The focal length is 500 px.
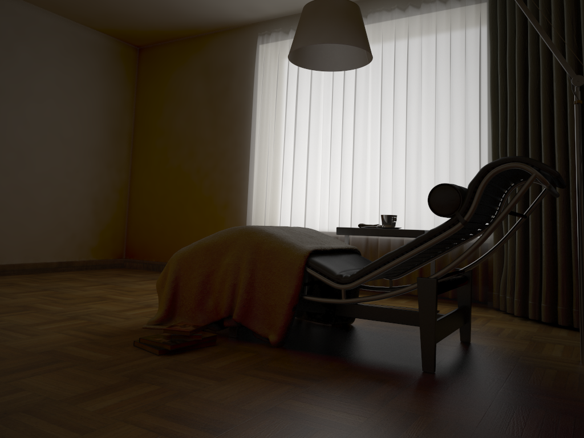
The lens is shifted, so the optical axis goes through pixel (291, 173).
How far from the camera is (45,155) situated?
187 inches

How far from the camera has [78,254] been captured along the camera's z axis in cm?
502

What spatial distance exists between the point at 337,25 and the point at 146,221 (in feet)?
11.9

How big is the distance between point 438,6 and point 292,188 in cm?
188

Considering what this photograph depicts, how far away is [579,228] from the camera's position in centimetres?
212

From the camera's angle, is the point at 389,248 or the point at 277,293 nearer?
the point at 277,293

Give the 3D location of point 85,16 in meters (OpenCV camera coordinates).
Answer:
(-2.00, -1.53, 4.89)

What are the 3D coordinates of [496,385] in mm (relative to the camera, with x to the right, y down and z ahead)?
(695, 722, 1713)

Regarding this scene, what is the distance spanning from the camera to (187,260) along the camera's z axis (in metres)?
2.49

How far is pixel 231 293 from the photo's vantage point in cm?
229

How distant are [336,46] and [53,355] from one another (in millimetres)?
2073

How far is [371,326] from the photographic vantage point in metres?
2.67

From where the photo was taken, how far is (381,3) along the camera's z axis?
4.24m

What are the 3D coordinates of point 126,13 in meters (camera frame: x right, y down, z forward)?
(-1.58, -1.52, 4.81)

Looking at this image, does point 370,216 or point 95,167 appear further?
point 95,167

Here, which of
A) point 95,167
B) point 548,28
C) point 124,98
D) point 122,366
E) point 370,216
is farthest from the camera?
point 124,98

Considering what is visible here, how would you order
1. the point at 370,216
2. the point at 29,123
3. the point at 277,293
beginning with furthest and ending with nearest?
the point at 29,123
the point at 370,216
the point at 277,293

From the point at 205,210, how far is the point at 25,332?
2760 mm

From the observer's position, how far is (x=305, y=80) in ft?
14.6

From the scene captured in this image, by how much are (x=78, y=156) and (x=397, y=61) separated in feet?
10.6

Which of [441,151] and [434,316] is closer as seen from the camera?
[434,316]

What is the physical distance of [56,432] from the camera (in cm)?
122

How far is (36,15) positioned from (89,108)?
3.23 feet
